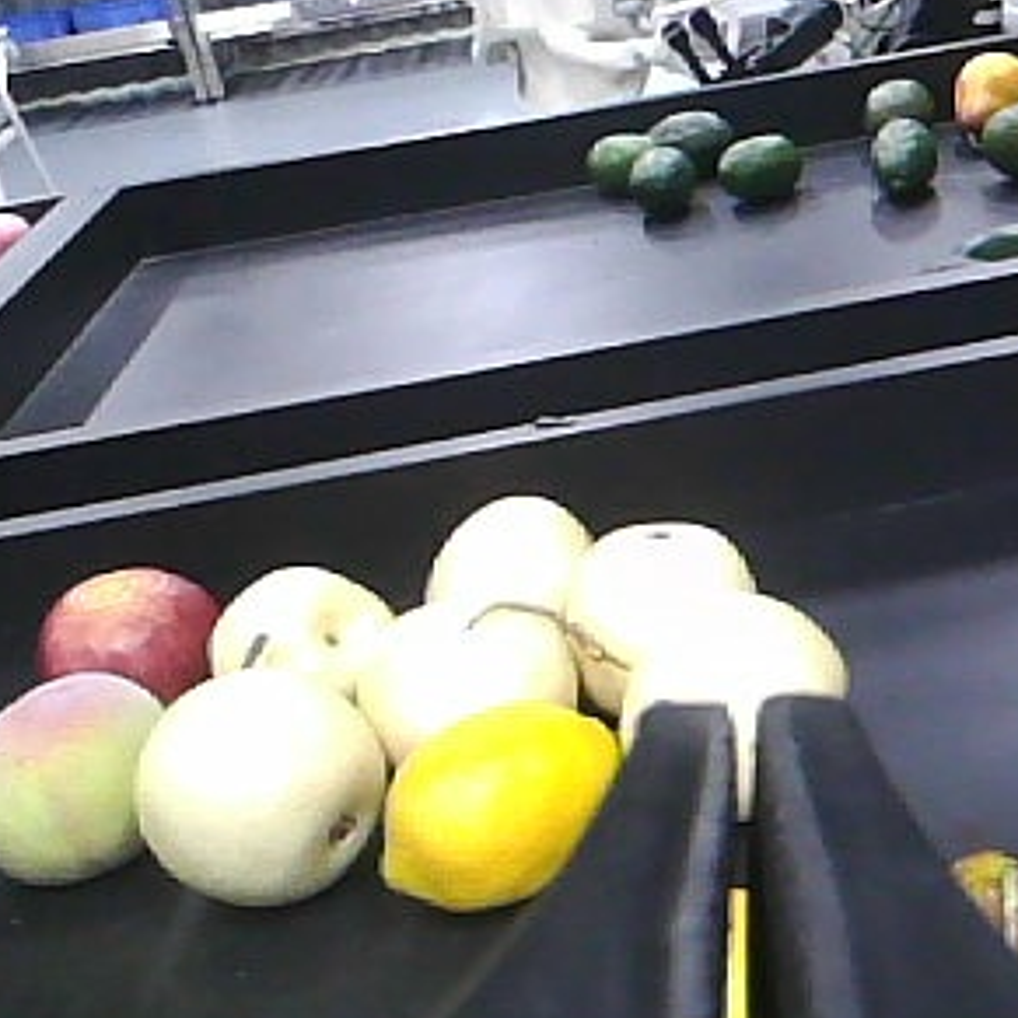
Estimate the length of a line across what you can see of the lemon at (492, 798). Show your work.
True span: about 7.8 cm
Edges: (438, 908), (541, 702)
Apparent span = sqrt((541 - 438)^2 + (908 - 702)^2) = 230 px
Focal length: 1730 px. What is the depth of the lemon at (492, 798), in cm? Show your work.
Distance = focal length * true span / apparent span = 1730 * 7.8 / 230 = 58.7 cm
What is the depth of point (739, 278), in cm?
128.1
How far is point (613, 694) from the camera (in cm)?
67.9
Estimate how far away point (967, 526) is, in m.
0.844
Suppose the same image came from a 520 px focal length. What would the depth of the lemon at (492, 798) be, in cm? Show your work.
Distance = focal length * true span / apparent span = 520 * 7.8 / 230 = 17.6 cm
